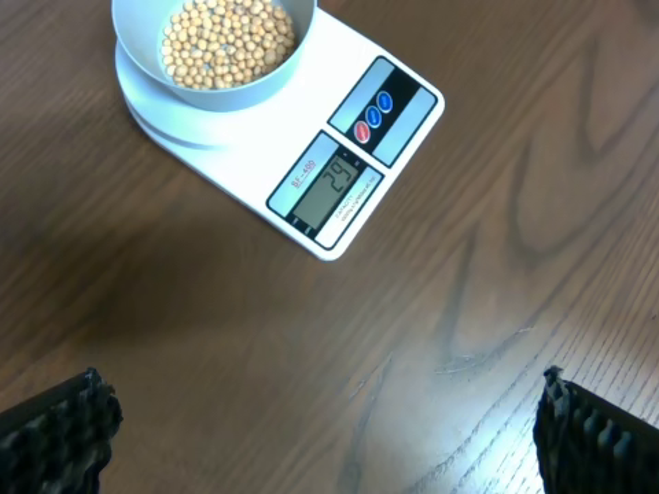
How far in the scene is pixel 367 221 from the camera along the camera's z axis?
1.049ft

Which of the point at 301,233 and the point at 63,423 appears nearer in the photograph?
the point at 63,423

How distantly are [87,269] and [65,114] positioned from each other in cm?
12.1

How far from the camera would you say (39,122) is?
329mm

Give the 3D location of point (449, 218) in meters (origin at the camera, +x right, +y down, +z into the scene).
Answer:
(0.087, -0.020, 0.323)

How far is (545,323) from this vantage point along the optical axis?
0.31 m

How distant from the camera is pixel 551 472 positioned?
0.09 m

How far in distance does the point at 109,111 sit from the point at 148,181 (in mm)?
65

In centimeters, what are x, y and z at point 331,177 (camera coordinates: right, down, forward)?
(0.1, -4.8, 30.7)

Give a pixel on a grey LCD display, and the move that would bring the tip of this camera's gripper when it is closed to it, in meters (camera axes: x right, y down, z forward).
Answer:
(330, 191), offset (0.001, -0.072, 0.210)

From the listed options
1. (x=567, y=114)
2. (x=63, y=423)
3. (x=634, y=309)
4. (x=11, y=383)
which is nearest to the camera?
(x=63, y=423)

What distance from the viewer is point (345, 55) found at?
1.054 ft

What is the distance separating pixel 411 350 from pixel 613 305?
0.15 meters

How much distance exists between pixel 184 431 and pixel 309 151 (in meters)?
0.20

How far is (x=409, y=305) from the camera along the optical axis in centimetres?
30.9

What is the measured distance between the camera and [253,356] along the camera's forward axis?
299mm

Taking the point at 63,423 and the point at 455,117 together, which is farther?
the point at 455,117

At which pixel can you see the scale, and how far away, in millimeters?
(315, 95), 314 millimeters

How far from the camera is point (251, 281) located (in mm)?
309
